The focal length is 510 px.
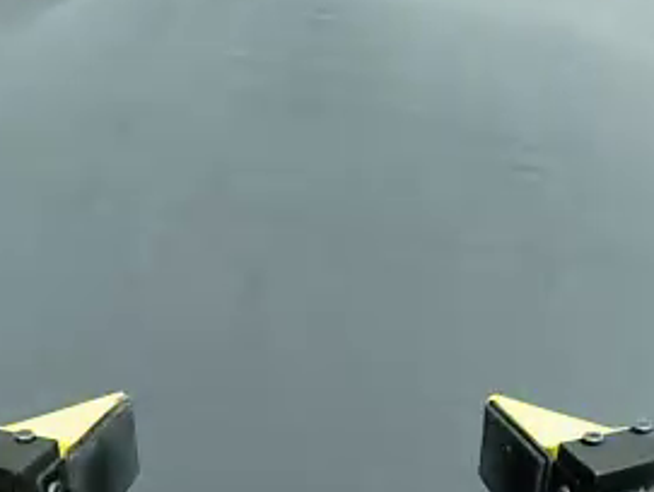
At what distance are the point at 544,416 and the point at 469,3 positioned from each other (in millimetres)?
607

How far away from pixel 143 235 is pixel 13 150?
16.1cm

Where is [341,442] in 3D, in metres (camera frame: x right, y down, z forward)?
(0.009, 0.108, 0.265)

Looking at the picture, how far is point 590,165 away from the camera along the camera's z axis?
0.418m

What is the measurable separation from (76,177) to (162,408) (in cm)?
19.9

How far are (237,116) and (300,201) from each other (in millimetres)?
105

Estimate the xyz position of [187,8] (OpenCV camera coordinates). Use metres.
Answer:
(-0.156, -0.267, 0.515)

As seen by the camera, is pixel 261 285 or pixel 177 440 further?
pixel 261 285

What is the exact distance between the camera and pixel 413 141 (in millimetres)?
410

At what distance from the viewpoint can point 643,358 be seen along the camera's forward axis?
0.309 m

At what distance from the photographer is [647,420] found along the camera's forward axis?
0.922ft

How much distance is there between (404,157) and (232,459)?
0.258 m

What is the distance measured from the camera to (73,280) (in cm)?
30.5

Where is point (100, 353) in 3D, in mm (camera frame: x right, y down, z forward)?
(-135, 65, 279)

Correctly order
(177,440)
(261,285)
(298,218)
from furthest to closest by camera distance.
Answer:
1. (298,218)
2. (261,285)
3. (177,440)

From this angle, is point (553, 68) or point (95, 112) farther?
point (553, 68)

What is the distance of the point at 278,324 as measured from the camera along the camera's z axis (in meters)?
0.305

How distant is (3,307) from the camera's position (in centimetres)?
28.7

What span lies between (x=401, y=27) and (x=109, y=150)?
33.6 cm

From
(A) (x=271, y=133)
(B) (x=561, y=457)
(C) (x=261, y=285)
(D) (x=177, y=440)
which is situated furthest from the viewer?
(A) (x=271, y=133)

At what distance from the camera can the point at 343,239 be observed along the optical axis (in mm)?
346

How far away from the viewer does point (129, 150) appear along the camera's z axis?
1.237 feet

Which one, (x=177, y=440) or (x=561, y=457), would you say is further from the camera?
(x=177, y=440)
